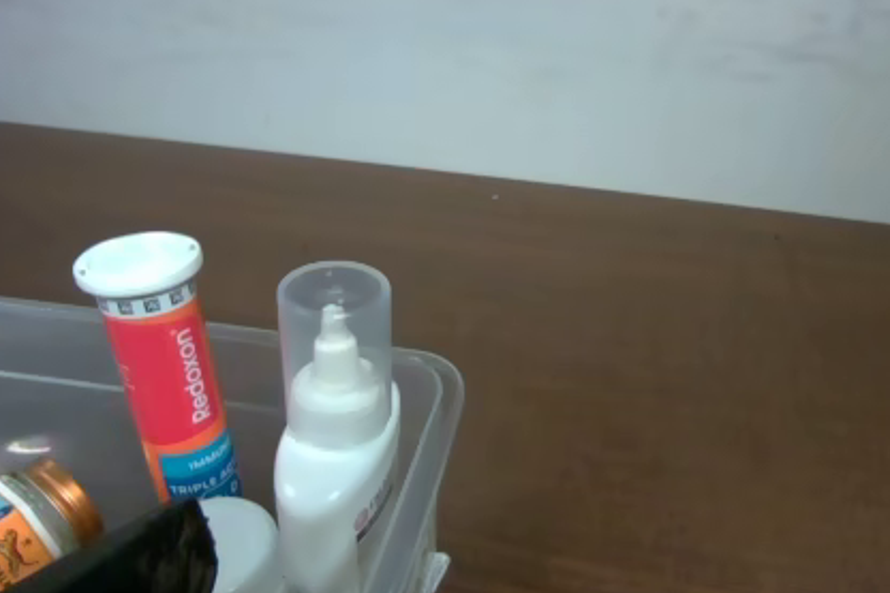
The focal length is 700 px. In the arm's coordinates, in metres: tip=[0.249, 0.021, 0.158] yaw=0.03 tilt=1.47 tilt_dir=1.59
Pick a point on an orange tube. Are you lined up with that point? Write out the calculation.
Orange tube: at (157, 373)
Spot straight below the gripper: below the image
Error right in the image ≈ -0.115 m
Error up in the image ≈ 0.101 m
Image right, in the arm's axes = (cos(yaw), sin(yaw)) = (cos(0.03), sin(0.03)) = (1.000, 0.030)
Image up, in the arm's axes = (-sin(yaw), cos(yaw)) = (-0.030, 1.000)
Move = error right × image right + error up × image up = -0.115 × (1.000, 0.030) + 0.101 × (-0.030, 1.000) = (-0.118, 0.098) m
Goal = tip + move = (0.249, 0.021) + (-0.118, 0.098) = (0.131, 0.119) m
Length of the move = √((-0.118)² + 0.098²) = 0.153 m
Lined up (within 0.02 m)? 0.153 ≥ 0.02, so no
